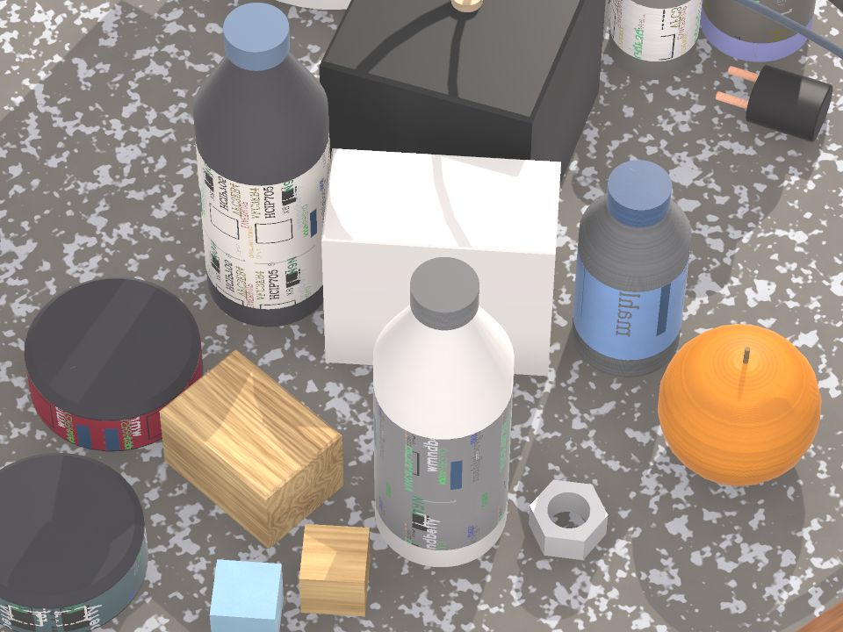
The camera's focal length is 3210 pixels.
Estimate, in the real 3D scene, the distance from the block located at (252, 448) to point (75, 487).
0.08 meters
Estimate, in the real 3D scene, the distance from point (688, 444) to the cube located at (335, 570).
0.18 meters
Estimate, in the real 3D scene, the distance from point (511, 264) to the plug located at (783, 101).
0.22 meters
